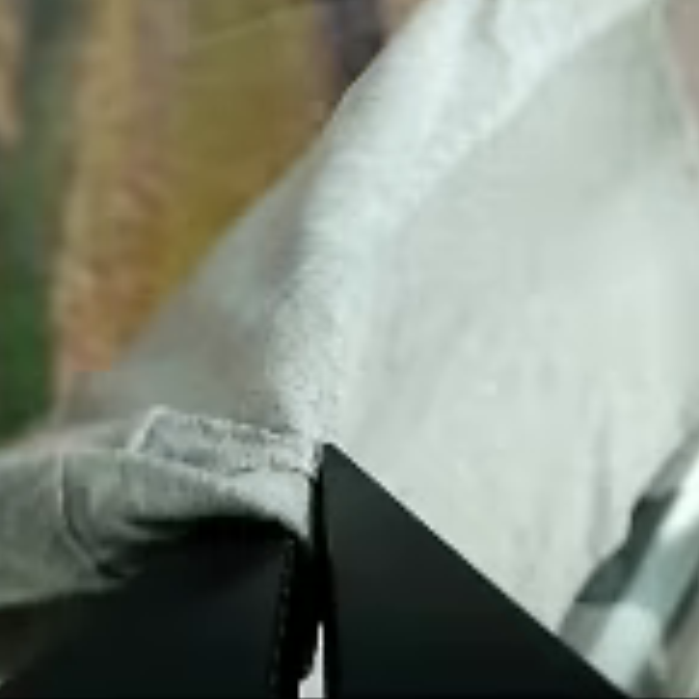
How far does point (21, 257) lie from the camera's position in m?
0.37

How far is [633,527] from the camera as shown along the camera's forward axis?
659 mm

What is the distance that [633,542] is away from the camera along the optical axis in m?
0.66

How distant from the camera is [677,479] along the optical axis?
696 millimetres

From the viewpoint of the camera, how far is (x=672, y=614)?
0.68 meters

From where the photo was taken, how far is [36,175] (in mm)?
374

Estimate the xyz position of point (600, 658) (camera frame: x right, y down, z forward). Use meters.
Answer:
(0.131, 0.161, 0.616)

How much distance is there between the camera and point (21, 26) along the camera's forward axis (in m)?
0.37

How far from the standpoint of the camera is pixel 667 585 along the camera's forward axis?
2.211ft

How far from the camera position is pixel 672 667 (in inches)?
26.76
